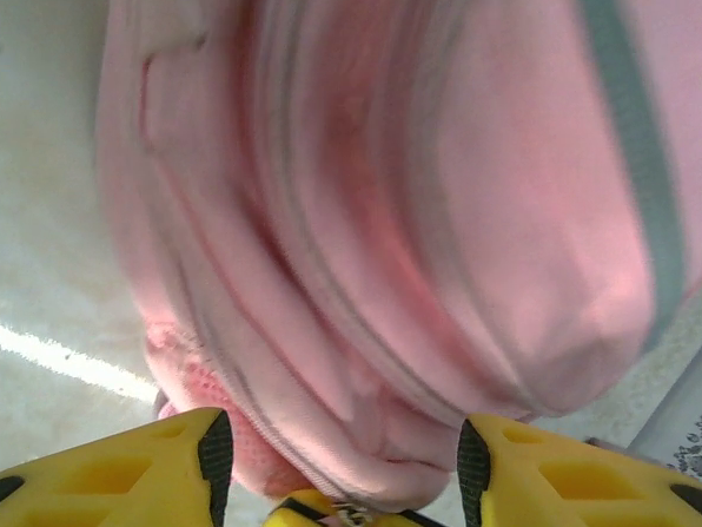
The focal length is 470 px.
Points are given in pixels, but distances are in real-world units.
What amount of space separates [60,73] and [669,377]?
801 mm

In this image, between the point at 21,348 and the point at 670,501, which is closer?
the point at 670,501

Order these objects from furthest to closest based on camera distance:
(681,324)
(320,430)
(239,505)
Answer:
(681,324) → (239,505) → (320,430)

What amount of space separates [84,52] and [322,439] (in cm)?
14.3

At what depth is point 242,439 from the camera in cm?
15.5

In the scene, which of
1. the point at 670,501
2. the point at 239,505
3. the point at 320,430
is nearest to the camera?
the point at 670,501

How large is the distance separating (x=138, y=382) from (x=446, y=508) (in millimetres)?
336

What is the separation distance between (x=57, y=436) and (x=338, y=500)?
4.94 inches

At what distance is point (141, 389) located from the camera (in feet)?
0.669

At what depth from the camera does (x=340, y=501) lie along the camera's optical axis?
0.495 ft

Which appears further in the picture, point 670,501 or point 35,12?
point 35,12

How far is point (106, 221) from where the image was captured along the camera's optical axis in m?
0.168

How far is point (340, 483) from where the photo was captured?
0.143 metres

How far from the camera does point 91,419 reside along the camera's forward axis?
19.5cm

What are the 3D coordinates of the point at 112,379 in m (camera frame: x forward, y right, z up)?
(0.194, -0.102, -0.049)

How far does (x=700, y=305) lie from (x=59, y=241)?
0.746 meters

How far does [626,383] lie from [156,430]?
0.633m

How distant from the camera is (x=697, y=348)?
70.3cm

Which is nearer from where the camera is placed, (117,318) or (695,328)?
(117,318)

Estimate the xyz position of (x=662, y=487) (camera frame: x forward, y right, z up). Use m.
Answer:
(0.064, 0.043, -0.031)

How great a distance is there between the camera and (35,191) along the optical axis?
0.154 metres

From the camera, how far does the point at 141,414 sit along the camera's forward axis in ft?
0.684

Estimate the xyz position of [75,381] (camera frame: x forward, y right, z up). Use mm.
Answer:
(186, -112, -48)
